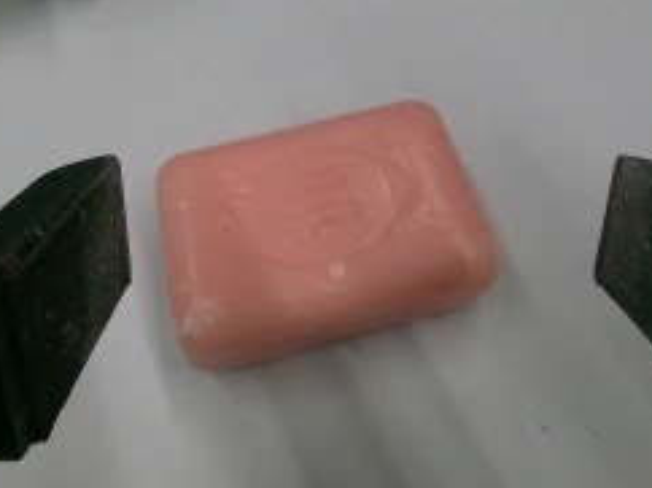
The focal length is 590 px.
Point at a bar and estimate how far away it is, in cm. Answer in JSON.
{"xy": [324, 230], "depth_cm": 13.6}
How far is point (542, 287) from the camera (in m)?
0.154
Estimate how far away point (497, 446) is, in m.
0.134
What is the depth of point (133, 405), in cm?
14.5
